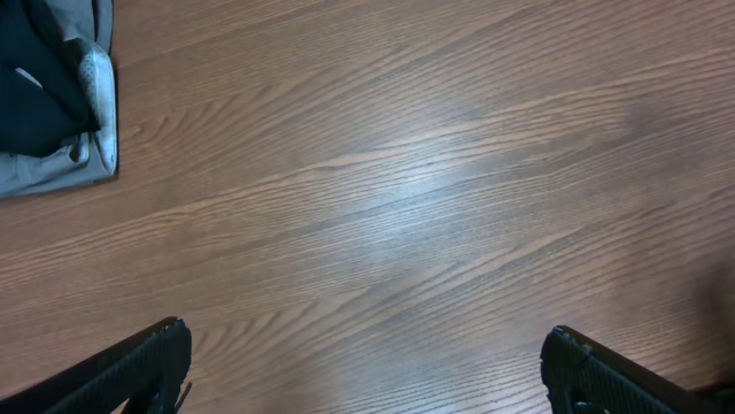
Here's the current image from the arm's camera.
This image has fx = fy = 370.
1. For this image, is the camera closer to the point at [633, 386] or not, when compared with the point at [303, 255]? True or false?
true
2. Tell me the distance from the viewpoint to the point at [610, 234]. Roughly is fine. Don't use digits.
seventeen inches
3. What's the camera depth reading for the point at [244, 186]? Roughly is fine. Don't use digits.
nineteen inches
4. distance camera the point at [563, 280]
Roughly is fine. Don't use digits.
seventeen inches
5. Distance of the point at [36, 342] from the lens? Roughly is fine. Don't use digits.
eighteen inches
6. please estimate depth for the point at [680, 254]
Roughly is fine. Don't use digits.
seventeen inches
